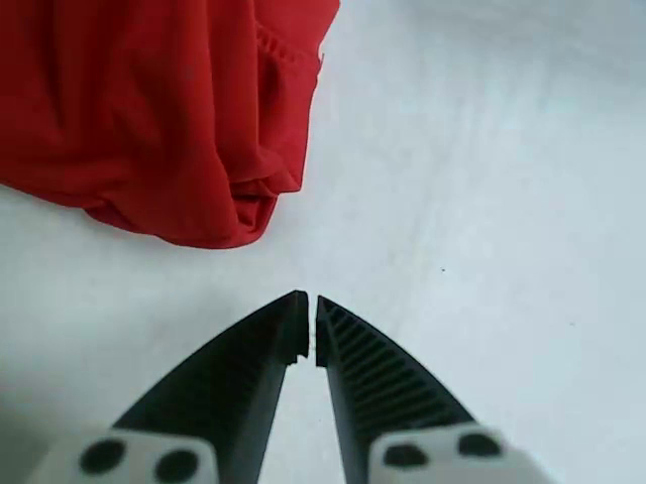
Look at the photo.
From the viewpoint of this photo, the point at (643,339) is 183 millimetres away.
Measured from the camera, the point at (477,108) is 148 millimetres away.
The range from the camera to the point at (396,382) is 94 millimetres.
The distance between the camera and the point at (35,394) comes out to 156 millimetres.
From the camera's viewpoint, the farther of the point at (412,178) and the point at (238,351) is the point at (412,178).
